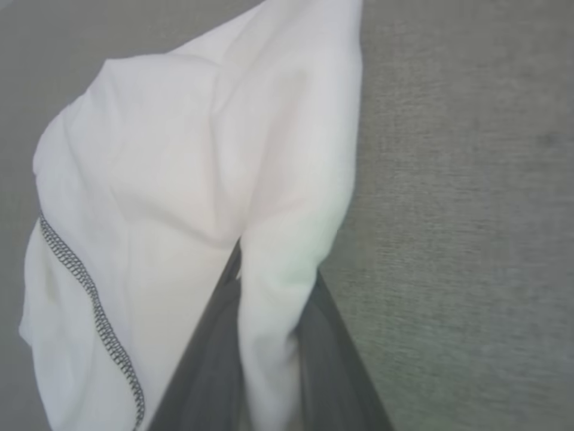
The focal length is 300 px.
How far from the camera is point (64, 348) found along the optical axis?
139mm

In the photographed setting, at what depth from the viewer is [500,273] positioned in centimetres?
11.1

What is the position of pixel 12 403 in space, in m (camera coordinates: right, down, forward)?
(-0.193, 0.134, 0.185)

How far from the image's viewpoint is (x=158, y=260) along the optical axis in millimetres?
128

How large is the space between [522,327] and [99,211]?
0.184 metres

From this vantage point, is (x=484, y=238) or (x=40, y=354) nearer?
(x=484, y=238)

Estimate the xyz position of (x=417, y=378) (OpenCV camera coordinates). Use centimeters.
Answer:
(4.8, 6.0, 11.3)

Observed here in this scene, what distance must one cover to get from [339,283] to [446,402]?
0.181ft

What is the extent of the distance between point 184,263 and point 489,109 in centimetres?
13.9

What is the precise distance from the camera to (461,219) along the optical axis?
117mm

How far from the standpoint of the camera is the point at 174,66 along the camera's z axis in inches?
5.52

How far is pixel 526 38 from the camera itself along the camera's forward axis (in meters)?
0.124

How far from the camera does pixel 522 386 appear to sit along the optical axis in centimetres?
10.4

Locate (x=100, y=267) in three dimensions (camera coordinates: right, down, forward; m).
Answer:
(-0.092, 0.026, 0.138)

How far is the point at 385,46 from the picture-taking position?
141 millimetres

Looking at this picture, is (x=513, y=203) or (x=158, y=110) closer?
(x=513, y=203)

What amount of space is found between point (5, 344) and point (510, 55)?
0.345m

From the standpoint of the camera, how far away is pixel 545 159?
0.113 meters

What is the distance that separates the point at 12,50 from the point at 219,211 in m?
0.345

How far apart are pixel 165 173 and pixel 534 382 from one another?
161 millimetres

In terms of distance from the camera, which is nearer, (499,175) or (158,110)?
(499,175)
